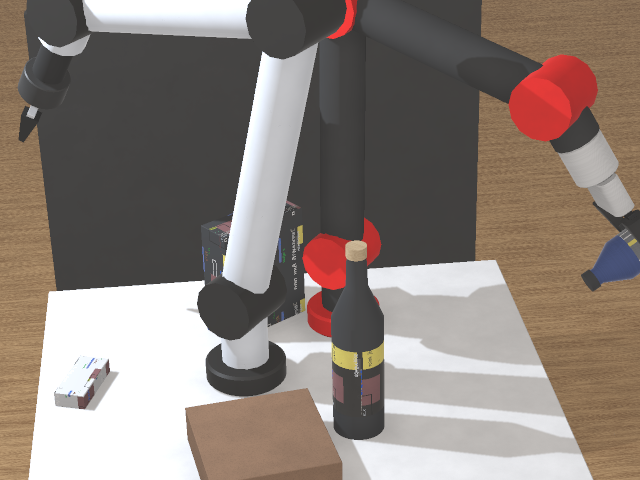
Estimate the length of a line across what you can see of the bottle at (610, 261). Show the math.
Physical size ≈ 5.1 cm
Endpoints: (602, 250), (623, 279)
Size in pixels = √((623 - 602)² + (279 - 250)²) = 36 px
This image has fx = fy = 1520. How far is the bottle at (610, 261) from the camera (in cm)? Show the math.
Distance = focal length · physical size / size in pixels = 1520 · 5.1 / 36 = 215.3 cm
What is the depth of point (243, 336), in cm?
231.5
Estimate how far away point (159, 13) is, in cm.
212.0
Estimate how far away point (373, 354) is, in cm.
216.8
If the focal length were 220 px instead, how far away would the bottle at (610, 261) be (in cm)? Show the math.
Distance = focal length · physical size / size in pixels = 220 · 5.1 / 36 = 31.2 cm
